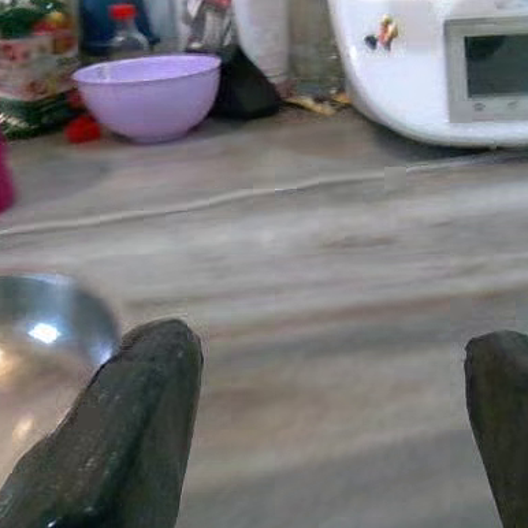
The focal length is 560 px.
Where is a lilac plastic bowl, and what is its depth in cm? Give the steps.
Position in the image: (147, 95)
Edge pixels: (86, 107), (216, 92)
Size in the image = sqrt((216 - 86)^2 + (107 - 92)^2) = 131 px
Physical size: about 12.1 cm
Depth = focal length * physical size / size in the image = 560 * 12.1 / 131 = 51.7 cm
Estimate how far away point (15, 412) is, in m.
0.201
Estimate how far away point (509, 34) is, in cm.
42.1
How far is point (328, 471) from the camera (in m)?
0.181
